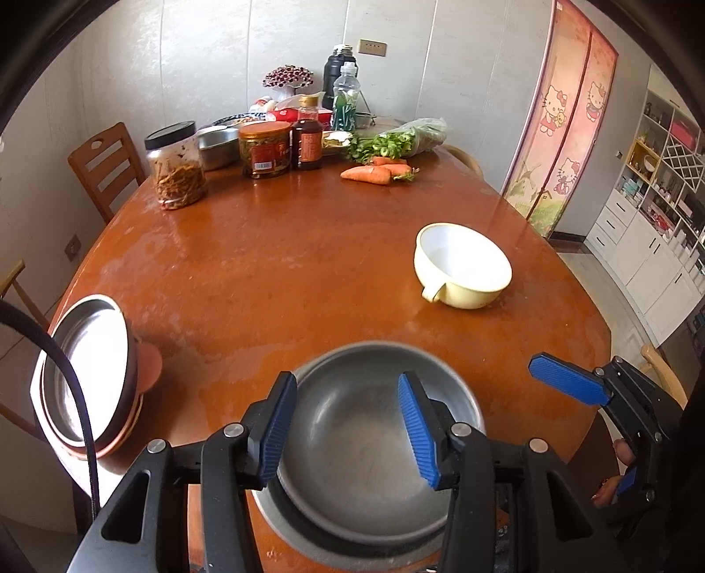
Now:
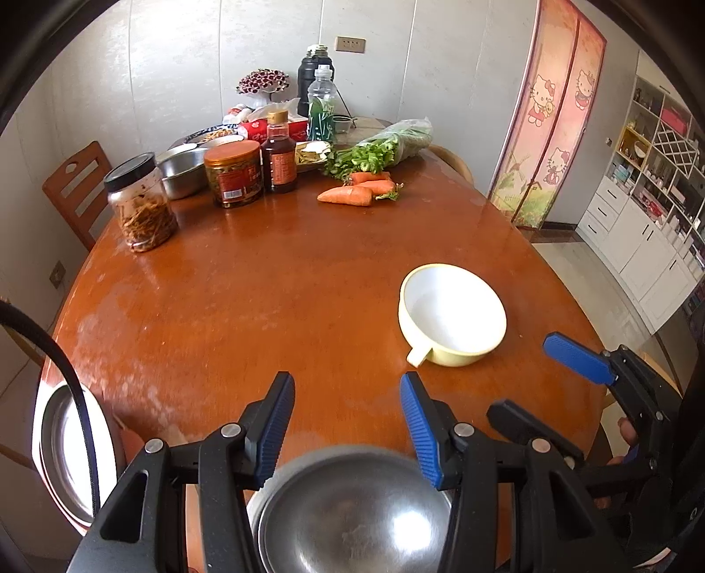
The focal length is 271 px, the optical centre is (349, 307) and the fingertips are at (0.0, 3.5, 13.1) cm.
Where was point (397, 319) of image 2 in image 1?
[412, 267]
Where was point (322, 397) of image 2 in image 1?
[343, 324]
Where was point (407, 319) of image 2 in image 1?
[422, 261]
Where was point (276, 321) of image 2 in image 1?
[302, 263]
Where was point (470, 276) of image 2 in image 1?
[478, 235]
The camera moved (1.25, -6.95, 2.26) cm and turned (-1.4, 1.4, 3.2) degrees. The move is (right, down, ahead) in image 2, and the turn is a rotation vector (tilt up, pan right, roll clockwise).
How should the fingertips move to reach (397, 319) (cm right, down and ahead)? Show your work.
Match in image 1: (412, 267)
Lens distortion: small
With the camera's turn undone = (412, 267) rotated by (1.4, -1.4, -3.2) degrees = (403, 257)
Parallax in y = 257 - 319 = -62 px
Pixels from centre = 257 - 307 = -50 px
Depth = (focal length * move down - pixels from centre * move ahead) / parallax = (271 * (-6.95) - (-50) * 2.26) / (-62) = (-1883.45 - (-113)) / (-62) = -1770.45 / (-62) = 28.6 cm
Right of the camera = (x - centre x) * depth / focal length = (397 - 349) * 28.6 / 271 = 5.1 cm
Down from the camera = (y - centre y) * depth / focal length = (319 - 307) * 28.6 / 271 = 1.3 cm
Offset = (right, down, depth) - fingertips = (5.1, 1.3, 28.6) - (0.0, 3.5, 13.1) = (5.1, -2.2, 15.5) cm
Is that point where the fingertips would close? no
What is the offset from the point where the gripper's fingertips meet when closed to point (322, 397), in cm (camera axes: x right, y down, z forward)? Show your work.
Match in image 1: (343, 324)
Lens distortion: small
With the camera's turn undone = (343, 324) rotated by (1.4, -1.4, -3.2) degrees = (337, 318)
Parallax in y = 318 - 397 = -79 px
Pixels from centre = 318 - 307 = 11 px
Depth = (focal length * move down - pixels from centre * move ahead) / parallax = (271 * (-6.95) - 11 * 2.26) / (-79) = (-1883.45 - 24.86) / (-79) = -1908.31 / (-79) = 24.2 cm
Right of the camera ≈ -2.5 cm
Down from the camera ≈ 8.3 cm
Offset = (right, down, depth) - fingertips = (-2.5, 8.3, 24.2) - (0.0, 3.5, 13.1) = (-2.5, 4.8, 11.1) cm
Is that point where the fingertips would close? no
